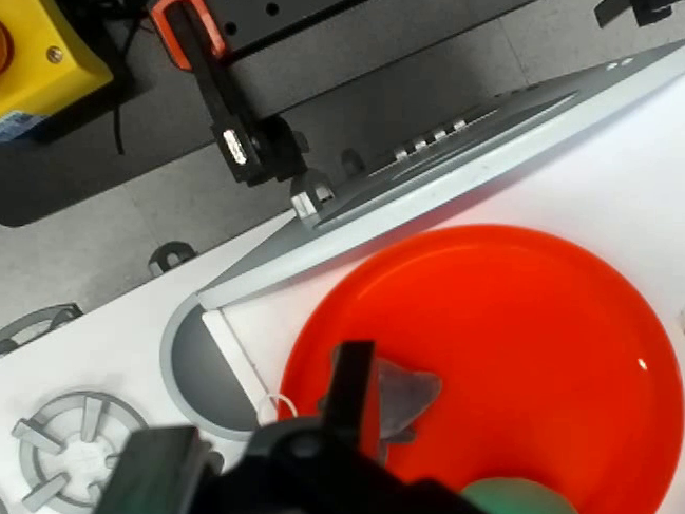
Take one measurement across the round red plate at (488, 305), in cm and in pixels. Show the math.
Real span ≈ 17.3 cm
Edges: (314, 313), (683, 413)
Apparent span = √((683 - 314)² + (413 - 313)²) = 382 px
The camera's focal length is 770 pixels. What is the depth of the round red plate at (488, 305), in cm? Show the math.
Distance = focal length × real span / apparent span = 770 × 17.3 / 382 = 34.9 cm
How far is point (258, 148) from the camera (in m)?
0.41
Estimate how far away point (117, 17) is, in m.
0.43
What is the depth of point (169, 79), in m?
0.44
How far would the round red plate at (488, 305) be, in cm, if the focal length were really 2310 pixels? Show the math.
Distance = focal length × real span / apparent span = 2310 × 17.3 / 382 = 104.6 cm
